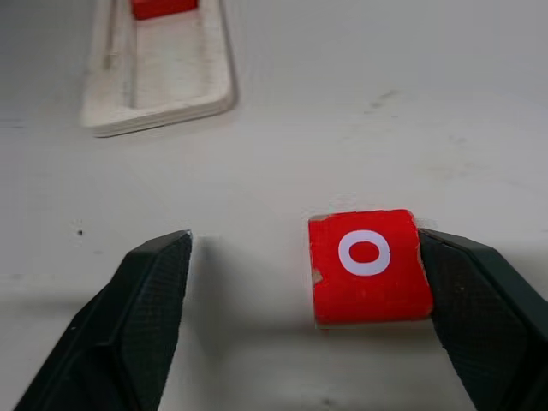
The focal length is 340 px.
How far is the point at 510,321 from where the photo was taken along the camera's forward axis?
6.1cm

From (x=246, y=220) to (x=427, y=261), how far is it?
0.183 ft

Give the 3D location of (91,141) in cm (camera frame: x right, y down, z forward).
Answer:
(-7.1, -2.5, 13.2)

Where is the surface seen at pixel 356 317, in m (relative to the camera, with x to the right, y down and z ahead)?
(0.023, 0.030, 0.090)

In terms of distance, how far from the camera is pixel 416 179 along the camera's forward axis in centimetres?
11.5

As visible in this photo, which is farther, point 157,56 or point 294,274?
point 157,56

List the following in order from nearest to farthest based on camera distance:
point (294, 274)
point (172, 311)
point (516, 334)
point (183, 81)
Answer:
point (516, 334) → point (172, 311) → point (294, 274) → point (183, 81)

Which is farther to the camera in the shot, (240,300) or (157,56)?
(157,56)

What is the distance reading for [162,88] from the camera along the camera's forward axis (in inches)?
5.44

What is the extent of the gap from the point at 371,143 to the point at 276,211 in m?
0.042

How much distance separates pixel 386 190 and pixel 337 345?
0.053 meters

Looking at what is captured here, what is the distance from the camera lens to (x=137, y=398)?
64 millimetres

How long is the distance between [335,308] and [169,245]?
4.7 centimetres

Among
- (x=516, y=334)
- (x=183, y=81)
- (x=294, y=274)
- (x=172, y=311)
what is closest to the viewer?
(x=516, y=334)

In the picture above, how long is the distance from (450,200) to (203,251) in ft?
0.274

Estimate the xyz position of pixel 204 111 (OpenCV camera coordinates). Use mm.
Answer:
(-26, -36, 130)

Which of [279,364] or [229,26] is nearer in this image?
[279,364]

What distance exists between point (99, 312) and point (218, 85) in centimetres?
9.7

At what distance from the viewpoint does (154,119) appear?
129mm

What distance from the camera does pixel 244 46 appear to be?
0.147m

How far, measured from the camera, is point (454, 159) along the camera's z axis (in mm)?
117

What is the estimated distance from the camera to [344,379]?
3.64 inches

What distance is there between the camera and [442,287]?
0.084 metres
